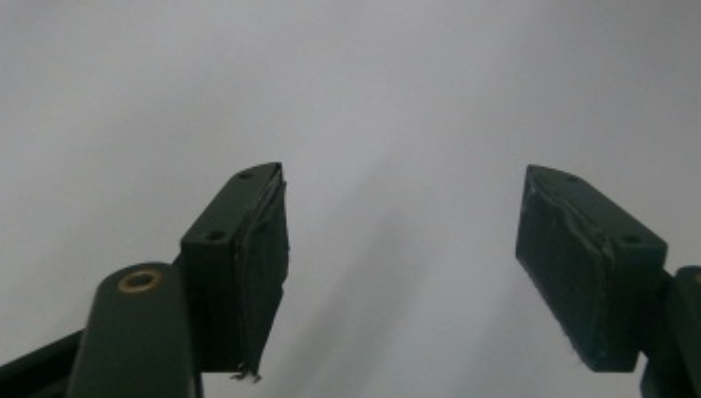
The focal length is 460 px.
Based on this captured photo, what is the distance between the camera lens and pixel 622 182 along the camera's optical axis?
181mm

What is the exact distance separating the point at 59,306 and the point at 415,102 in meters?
0.146

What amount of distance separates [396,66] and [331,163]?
0.176 feet

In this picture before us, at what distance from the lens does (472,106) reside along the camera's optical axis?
7.44 inches

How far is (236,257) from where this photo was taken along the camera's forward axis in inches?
3.06

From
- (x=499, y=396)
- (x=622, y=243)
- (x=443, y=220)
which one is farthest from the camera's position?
(x=443, y=220)

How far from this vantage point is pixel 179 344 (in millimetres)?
62

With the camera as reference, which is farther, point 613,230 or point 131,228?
point 131,228

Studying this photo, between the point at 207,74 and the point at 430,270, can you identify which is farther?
the point at 207,74

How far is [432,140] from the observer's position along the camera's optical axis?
0.597 feet

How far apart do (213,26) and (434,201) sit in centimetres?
11.8

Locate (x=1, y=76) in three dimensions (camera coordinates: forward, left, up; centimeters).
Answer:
(18.0, 13.2, 4.6)

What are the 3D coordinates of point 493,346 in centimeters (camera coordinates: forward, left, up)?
(15.4, -4.9, -5.1)

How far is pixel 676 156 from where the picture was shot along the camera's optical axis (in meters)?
0.187

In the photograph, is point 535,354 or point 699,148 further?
point 699,148

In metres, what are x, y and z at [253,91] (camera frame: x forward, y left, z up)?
(0.185, 0.038, 0.043)

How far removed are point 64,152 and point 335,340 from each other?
0.119 metres

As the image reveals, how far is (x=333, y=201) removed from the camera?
17.0cm

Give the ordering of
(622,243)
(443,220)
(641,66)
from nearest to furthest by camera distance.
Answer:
(622,243), (443,220), (641,66)

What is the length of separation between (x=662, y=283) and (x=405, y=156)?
11.4 cm

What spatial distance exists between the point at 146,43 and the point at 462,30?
13.4cm

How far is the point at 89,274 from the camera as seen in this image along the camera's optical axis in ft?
0.508

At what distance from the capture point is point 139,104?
0.589 feet
